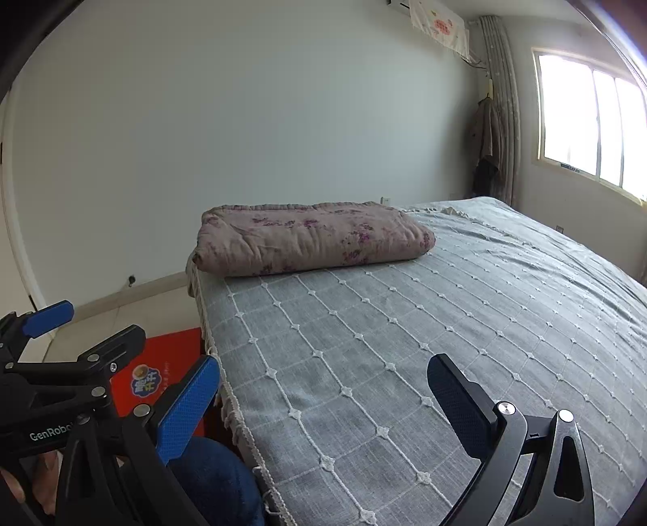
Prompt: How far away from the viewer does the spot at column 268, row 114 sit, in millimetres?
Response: 1100 mm

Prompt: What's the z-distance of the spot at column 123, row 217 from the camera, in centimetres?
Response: 97 cm

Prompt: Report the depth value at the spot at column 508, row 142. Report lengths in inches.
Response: 66 in

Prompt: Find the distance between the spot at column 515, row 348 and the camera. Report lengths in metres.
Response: 0.30 m

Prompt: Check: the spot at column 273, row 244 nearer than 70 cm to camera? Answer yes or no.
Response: yes

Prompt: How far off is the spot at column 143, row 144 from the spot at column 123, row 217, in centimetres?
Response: 40 cm

